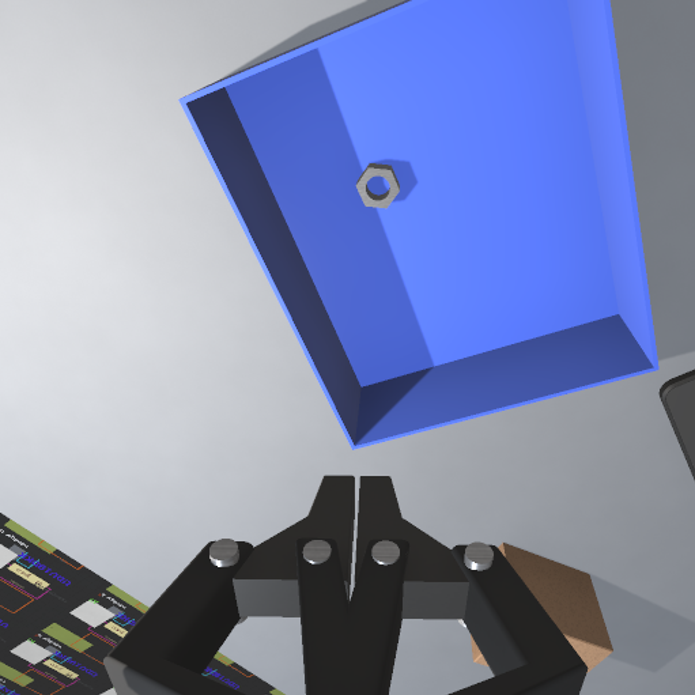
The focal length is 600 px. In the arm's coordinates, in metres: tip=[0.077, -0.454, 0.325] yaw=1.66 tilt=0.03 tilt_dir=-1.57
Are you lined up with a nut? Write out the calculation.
Nut: pixel (373, 197)
Spot straight below the gripper: (387, 182)
Error right in the image ~ -0.007 m
Error up in the image ~ -0.006 m
Image right, in the arm's axes = (cos(yaw), sin(yaw)) = (cos(1.66), sin(1.66)) = (-0.089, 0.996)
Image up, in the arm's axes = (-sin(yaw), cos(yaw)) = (-0.996, -0.089)
Move = error right * image right + error up * image up = -0.007 * (-0.089, 0.996) + (-0.006) * (-0.996, -0.089) = (0.007, -0.006) m
Target = tip + move = (0.077, -0.454) + (0.007, -0.006) = (0.084, -0.460) m
Distance to move = sqrt(0.007**2 + (-0.006)**2) = 0.009 m
Lined up (within 0.02 m)? 0.009 < 0.02, so yes
